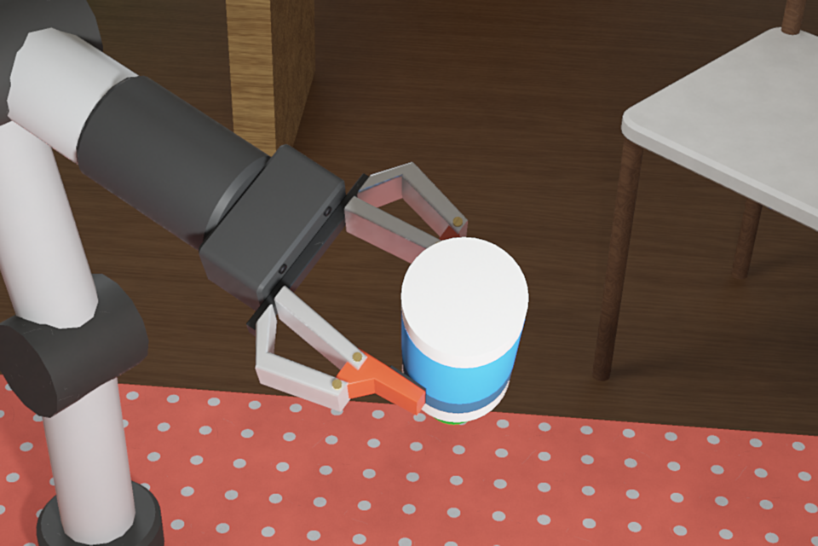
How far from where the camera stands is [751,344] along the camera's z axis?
2202 mm

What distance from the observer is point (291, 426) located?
1103mm

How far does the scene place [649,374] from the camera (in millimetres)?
2137

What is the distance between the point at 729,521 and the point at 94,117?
0.616m

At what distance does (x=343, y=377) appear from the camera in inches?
23.49

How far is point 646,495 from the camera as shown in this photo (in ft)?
3.450

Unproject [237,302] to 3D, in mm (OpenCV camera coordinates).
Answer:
(-282, 48, 2257)

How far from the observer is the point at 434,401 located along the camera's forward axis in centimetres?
60.6

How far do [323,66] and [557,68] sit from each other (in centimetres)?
49.9

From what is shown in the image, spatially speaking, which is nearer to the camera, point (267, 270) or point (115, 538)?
point (267, 270)

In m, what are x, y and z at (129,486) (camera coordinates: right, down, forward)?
(-0.194, 0.148, 0.953)

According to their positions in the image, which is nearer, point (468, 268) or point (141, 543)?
point (468, 268)

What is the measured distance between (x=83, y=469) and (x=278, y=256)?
367mm

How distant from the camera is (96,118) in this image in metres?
0.625

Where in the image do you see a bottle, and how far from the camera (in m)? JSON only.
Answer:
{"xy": [462, 326], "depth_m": 0.542}

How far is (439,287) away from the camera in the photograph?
0.547 metres

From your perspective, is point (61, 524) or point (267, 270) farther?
point (61, 524)

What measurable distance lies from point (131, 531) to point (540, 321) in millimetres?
1341
